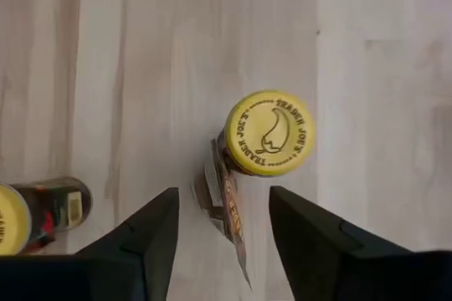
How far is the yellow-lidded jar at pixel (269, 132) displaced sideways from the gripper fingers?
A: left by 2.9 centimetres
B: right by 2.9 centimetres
B: right by 2.9 centimetres
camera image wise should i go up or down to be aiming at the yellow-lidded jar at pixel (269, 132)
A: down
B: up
B: up
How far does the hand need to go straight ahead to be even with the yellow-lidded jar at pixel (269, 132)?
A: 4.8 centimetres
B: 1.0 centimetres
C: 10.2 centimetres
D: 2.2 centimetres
A: 4.8 centimetres
